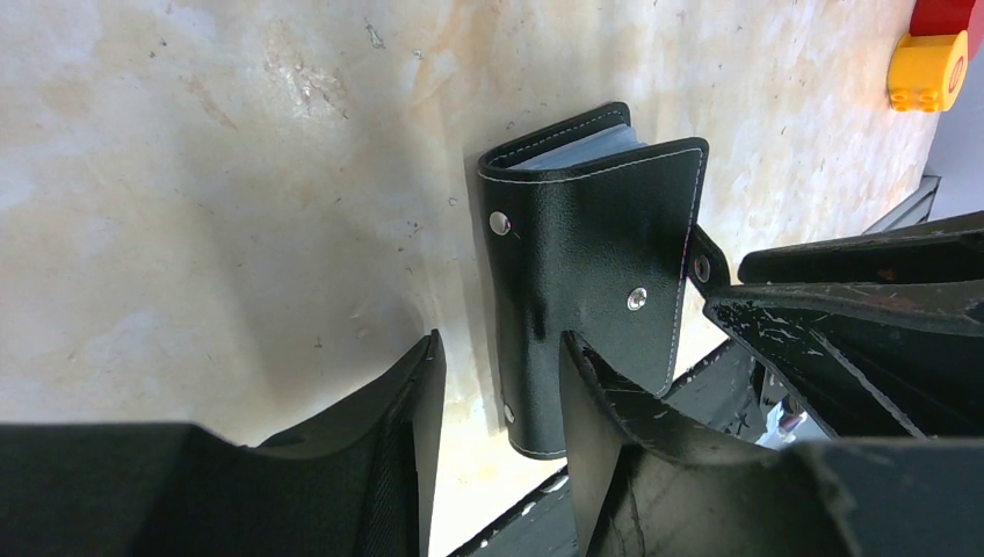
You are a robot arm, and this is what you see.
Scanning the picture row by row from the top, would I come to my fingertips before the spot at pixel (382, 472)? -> yes
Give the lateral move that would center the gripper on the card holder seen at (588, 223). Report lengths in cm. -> right by 2.5 cm
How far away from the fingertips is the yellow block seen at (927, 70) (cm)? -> 38.0 cm
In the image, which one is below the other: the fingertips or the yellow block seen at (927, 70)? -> the fingertips
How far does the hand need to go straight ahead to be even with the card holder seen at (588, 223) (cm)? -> 2.4 cm
